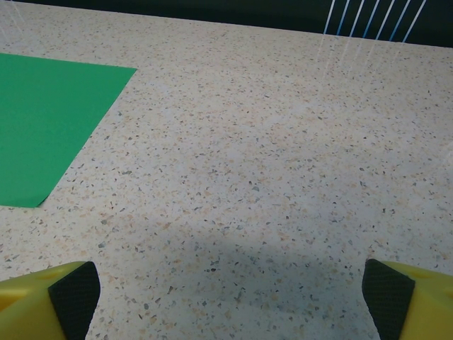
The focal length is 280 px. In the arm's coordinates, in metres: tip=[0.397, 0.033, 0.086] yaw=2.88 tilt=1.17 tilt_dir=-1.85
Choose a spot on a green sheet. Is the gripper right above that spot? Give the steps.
Green sheet: pixel (54, 100)
Spot straight below the gripper: (225, 327)
Gap right in the image ≈ -0.171 m
Gap up in the image ≈ 0.198 m
Image right, in the arm's axes = (cos(yaw), sin(yaw)) = (cos(2.88), sin(2.88)) = (-0.966, 0.259)
Image up, in the arm's axes = (-sin(yaw), cos(yaw)) = (-0.259, -0.966)
Move = gap right * image right + gap up * image up = -0.171 * (-0.966, 0.259) + 0.198 * (-0.259, -0.966) = (0.114, -0.236) m
Goal = tip + move = (0.397, 0.033) + (0.114, -0.236) = (0.511, -0.203) m
Length of the move = sqrt(0.114^2 + (-0.236)^2) = 0.262 m
Lined up (within 0.02 m)? 0.262 >= 0.02, so no
